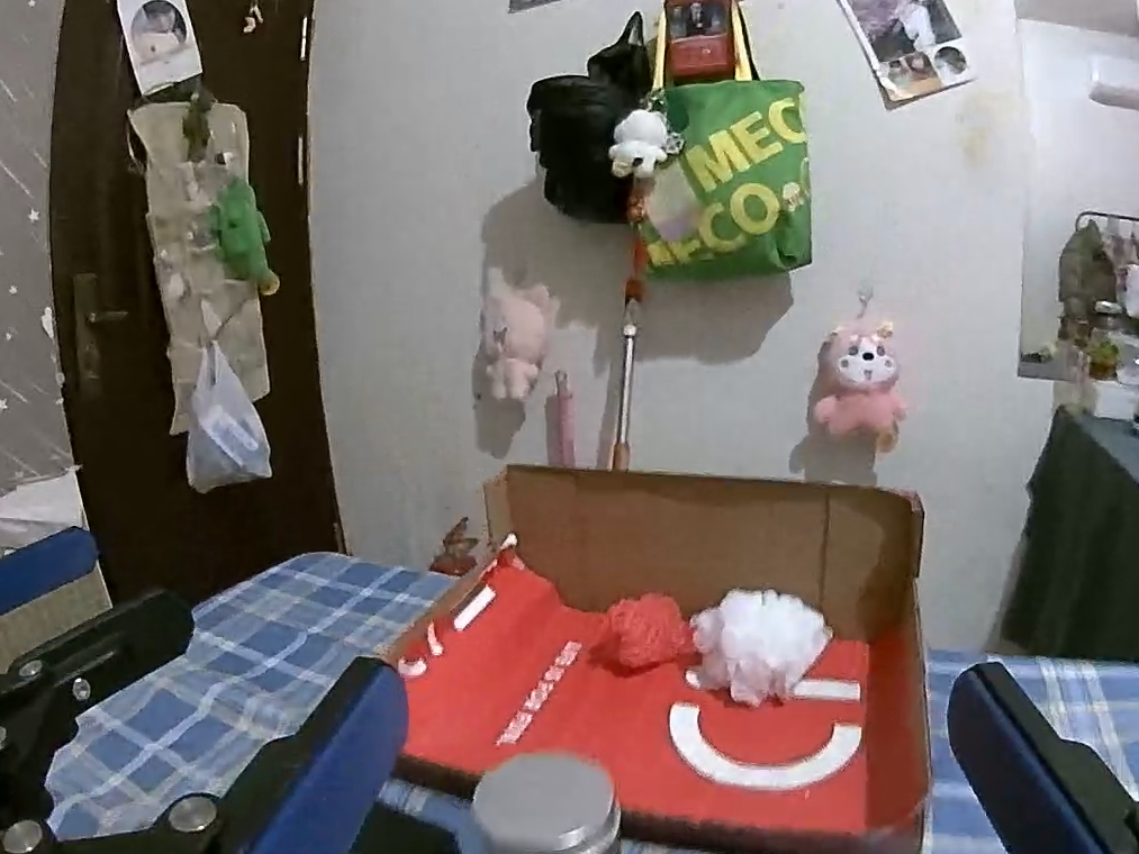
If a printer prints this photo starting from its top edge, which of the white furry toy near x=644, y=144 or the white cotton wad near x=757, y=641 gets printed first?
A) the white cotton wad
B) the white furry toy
B
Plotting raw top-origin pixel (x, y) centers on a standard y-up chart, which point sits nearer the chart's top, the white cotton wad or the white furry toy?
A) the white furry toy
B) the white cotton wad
B
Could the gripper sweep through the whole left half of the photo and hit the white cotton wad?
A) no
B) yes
A
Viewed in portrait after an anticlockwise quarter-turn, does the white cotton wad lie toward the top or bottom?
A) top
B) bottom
A
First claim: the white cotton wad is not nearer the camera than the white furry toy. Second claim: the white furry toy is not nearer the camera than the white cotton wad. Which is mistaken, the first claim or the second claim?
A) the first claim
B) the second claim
A
